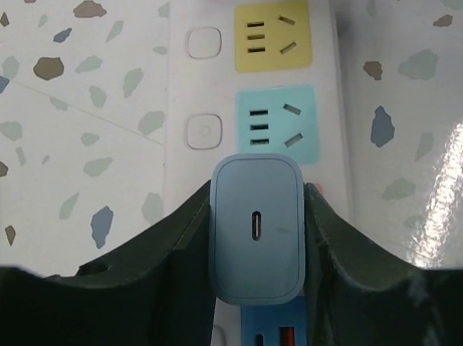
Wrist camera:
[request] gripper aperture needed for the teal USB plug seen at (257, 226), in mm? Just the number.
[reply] 27
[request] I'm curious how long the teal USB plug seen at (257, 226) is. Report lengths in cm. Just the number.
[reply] 4.2
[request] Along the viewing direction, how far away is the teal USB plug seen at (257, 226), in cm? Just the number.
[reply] 11.4
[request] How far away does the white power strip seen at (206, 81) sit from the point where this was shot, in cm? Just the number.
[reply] 17.4
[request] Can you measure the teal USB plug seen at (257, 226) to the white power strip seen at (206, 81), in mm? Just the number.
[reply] 82
